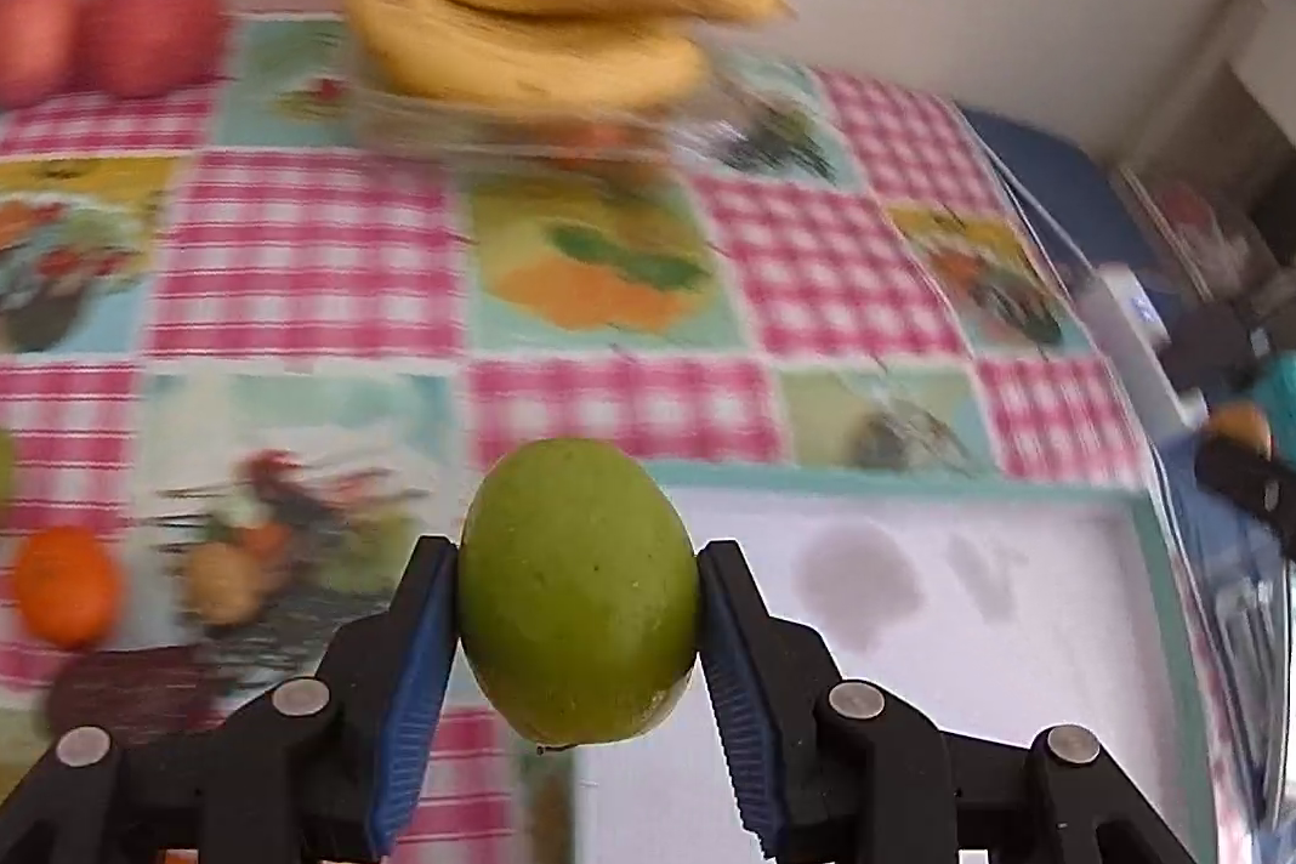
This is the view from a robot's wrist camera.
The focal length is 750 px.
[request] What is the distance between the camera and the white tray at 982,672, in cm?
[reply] 24.3 centimeters, roughly.
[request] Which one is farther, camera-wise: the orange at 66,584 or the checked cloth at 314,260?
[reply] My answer is the checked cloth.
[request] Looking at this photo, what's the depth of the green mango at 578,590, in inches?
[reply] I'd estimate 3.9 inches.
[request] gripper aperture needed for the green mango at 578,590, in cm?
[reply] 3.5 centimeters
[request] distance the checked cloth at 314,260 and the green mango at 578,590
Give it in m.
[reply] 0.221 meters
